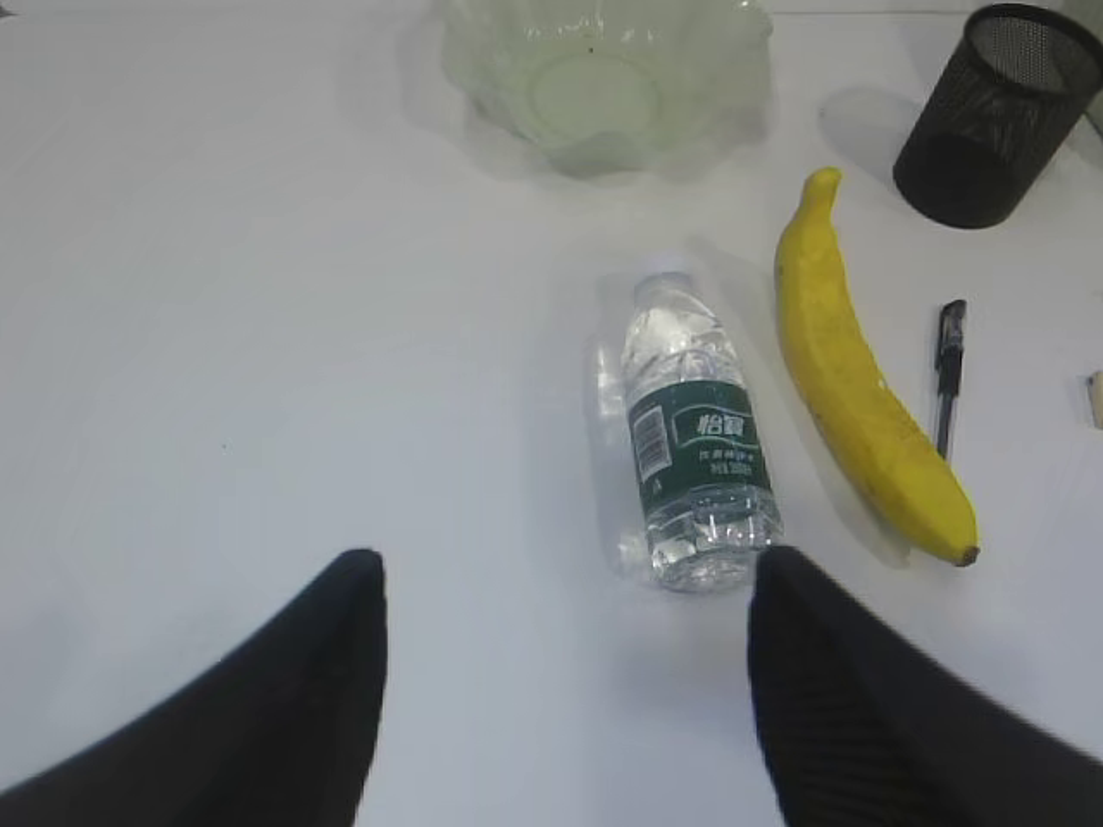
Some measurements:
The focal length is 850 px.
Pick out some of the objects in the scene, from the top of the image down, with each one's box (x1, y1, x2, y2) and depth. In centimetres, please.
- light green bowl: [445, 0, 772, 172]; 58.5 cm
- black mesh pen holder: [893, 3, 1103, 229]; 51.2 cm
- yellow banana: [777, 167, 979, 567]; 41.1 cm
- plastic water bottle: [622, 274, 782, 593]; 36.1 cm
- black pen: [934, 300, 967, 458]; 47.5 cm

